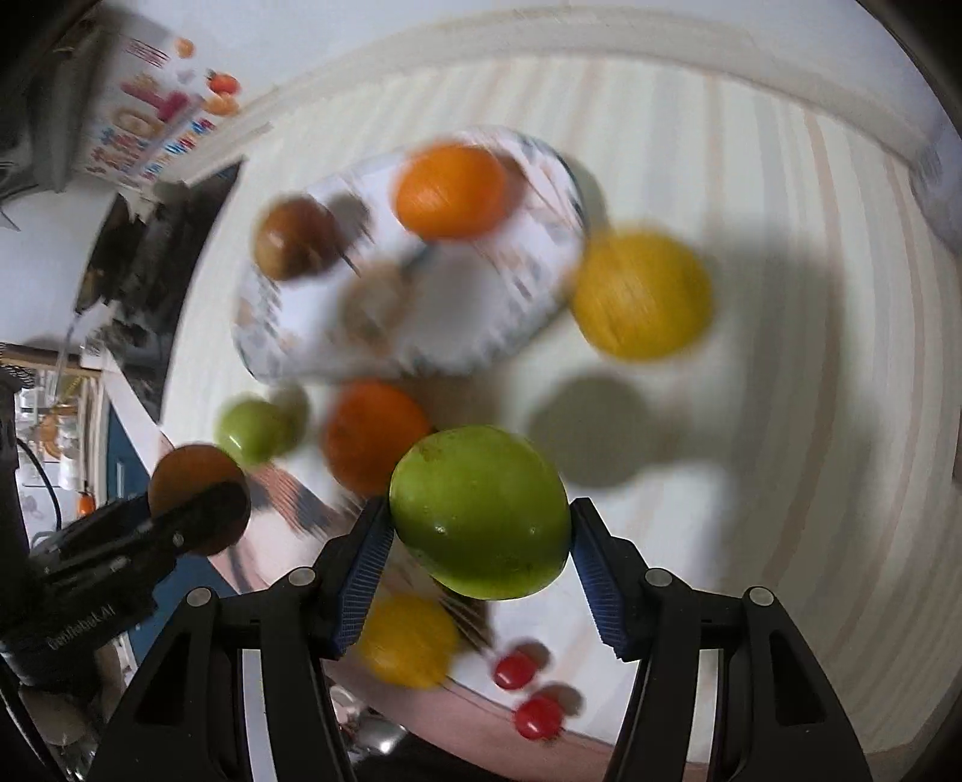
- Moving a pointer leftward across the image, is the brown fruit @ 299,237 reached after the green apple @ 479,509?
- yes
- From the camera's view, which side of the green apple should I push, right or left, to slide it toward the brown fruit @ 299,237?
- right
- At a constant speed, which of the green apple or the brown fruit @ 299,237 would the camera reach later if heading straight for it?
- the brown fruit
